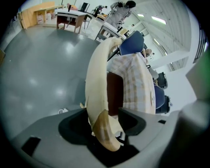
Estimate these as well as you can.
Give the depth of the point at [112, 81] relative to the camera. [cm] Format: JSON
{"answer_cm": 42.9}
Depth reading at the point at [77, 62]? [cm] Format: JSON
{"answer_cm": 69.9}
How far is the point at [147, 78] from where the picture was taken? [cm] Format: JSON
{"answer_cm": 34.3}
